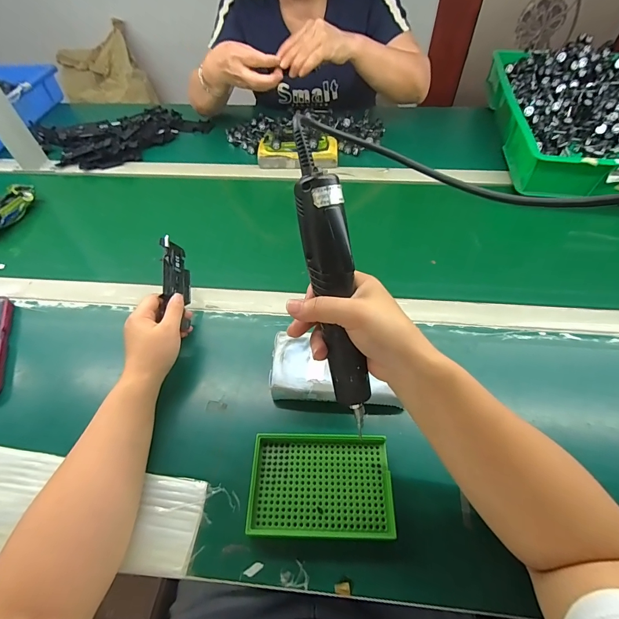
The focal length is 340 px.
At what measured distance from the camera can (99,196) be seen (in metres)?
0.749

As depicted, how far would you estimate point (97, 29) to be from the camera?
146.6cm

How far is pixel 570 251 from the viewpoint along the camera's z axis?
64.7 cm

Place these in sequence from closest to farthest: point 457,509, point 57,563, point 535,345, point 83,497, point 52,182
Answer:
point 57,563, point 83,497, point 457,509, point 535,345, point 52,182

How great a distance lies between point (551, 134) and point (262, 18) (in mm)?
669

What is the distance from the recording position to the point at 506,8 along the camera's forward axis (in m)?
1.187

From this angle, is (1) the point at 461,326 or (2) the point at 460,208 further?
(2) the point at 460,208

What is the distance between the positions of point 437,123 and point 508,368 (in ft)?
3.252

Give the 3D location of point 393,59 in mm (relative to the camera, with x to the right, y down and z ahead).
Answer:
(163, -485, 657)

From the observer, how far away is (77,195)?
2.367 ft

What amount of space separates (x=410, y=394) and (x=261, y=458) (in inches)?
6.91

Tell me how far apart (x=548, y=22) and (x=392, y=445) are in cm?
161.1

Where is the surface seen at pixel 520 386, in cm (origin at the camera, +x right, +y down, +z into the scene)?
(25.5, 9.3, 40.9)

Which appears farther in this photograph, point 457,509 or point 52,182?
point 52,182

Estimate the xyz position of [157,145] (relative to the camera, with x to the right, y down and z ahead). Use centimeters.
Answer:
(-34.7, -37.5, 77.7)

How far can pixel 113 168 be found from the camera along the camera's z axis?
72.9 centimetres

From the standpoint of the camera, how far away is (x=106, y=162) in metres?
0.719

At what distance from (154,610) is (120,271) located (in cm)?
62.8

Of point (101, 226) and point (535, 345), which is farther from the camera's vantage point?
point (101, 226)

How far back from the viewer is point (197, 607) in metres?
0.438

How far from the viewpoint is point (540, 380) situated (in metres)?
0.412

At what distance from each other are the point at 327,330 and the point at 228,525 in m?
0.220

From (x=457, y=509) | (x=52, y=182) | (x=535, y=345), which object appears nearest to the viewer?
(x=457, y=509)
